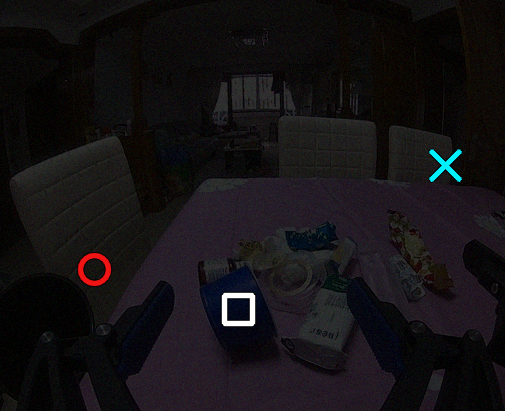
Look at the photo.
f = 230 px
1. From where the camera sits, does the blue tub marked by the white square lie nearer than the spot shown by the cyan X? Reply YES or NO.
YES
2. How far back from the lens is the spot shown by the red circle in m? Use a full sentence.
The spot shown by the red circle has a depth from the camera of 0.438 metres.
